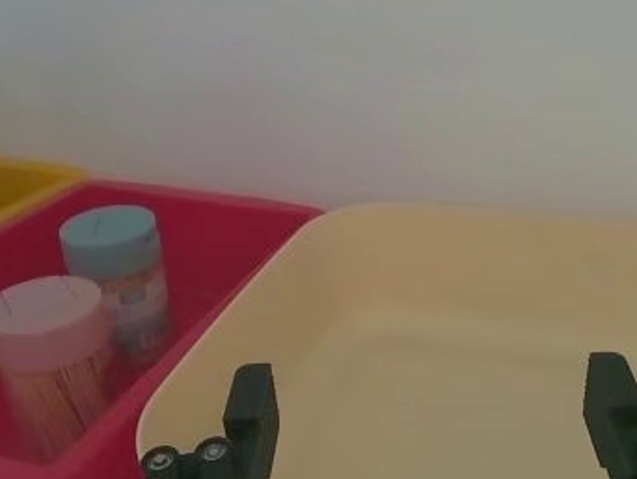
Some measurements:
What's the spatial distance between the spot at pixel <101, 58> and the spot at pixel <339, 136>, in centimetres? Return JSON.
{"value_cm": 17.4}
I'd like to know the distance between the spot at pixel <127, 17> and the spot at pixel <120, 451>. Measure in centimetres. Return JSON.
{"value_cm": 31.1}
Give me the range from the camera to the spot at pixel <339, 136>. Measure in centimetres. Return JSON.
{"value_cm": 46.6}
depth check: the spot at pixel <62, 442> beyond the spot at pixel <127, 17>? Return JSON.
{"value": false}
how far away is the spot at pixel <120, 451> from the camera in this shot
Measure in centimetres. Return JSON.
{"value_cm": 27.7}
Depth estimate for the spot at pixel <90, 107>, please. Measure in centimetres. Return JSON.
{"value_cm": 53.1}
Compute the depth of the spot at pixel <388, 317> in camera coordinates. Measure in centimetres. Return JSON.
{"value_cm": 44.1}
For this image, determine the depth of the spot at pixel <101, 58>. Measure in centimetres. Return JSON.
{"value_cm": 51.1}
